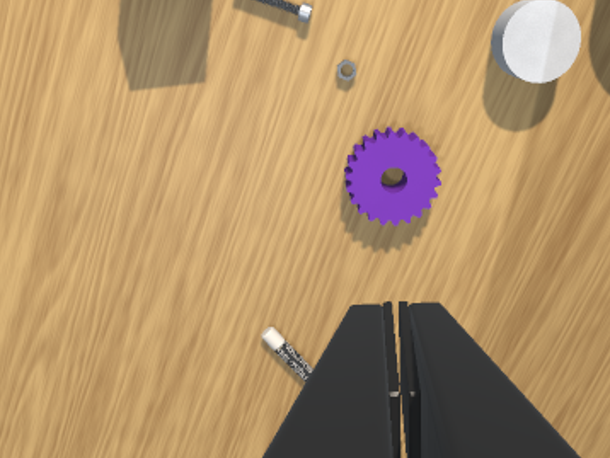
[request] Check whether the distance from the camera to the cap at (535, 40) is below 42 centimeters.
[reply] Yes
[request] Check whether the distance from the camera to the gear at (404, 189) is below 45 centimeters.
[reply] Yes
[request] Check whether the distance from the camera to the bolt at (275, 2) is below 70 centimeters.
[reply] Yes
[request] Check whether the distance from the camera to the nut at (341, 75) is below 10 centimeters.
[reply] No
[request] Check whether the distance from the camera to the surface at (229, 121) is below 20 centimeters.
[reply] No
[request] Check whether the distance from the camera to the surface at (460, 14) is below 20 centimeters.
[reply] No
